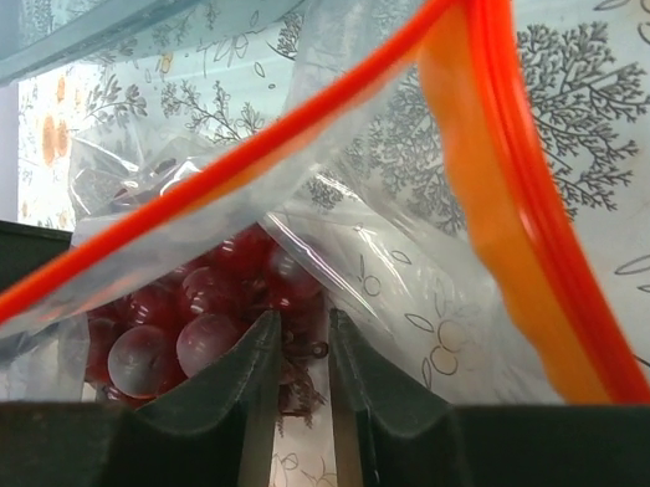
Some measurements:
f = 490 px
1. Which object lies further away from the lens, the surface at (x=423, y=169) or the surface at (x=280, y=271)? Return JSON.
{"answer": "surface at (x=280, y=271)"}
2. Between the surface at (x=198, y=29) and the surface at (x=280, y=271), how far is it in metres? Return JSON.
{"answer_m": 0.133}
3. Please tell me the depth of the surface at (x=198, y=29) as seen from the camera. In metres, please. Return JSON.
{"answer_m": 0.227}
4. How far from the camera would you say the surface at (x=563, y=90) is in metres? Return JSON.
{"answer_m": 0.114}
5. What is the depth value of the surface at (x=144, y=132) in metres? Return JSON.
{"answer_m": 0.276}
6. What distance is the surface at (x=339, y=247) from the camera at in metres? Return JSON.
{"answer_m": 0.167}
